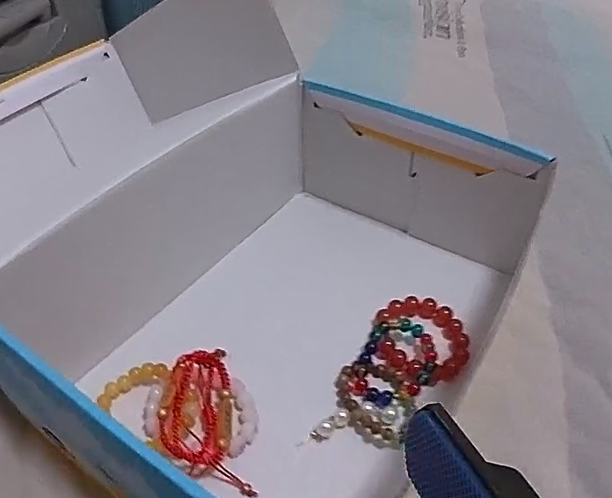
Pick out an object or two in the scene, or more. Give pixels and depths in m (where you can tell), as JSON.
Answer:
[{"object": "yellow bead bracelet", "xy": [126, 382]}, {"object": "white bead bracelet", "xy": [243, 422]}, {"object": "multicoloured bead strand", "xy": [373, 402]}, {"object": "open blue-and-white cardboard box", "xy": [154, 483], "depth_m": 0.193}, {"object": "red cord bracelet", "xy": [194, 410]}, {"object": "red bead bracelet", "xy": [426, 321]}]

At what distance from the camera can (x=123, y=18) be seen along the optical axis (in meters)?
0.888

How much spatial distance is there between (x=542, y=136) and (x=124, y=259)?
1.914 feet

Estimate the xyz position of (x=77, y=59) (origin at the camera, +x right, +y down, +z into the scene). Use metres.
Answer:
(-0.239, -0.211, 0.526)

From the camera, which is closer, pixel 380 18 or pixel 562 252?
pixel 562 252

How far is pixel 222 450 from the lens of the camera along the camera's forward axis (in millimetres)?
294

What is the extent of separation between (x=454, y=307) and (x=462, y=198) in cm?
8.8

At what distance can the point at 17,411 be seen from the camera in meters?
0.302

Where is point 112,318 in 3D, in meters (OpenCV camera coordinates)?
(-0.131, 0.047, 0.350)

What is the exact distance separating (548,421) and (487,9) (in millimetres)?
951

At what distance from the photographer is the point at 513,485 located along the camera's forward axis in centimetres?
8.4

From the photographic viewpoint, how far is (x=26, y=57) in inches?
26.00

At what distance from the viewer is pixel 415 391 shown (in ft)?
1.118

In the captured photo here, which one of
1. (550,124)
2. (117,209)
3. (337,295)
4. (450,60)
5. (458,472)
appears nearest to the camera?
(458,472)

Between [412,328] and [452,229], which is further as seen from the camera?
[452,229]

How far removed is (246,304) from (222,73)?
23.5 centimetres

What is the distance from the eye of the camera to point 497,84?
0.809 meters

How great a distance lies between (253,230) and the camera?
47.2cm
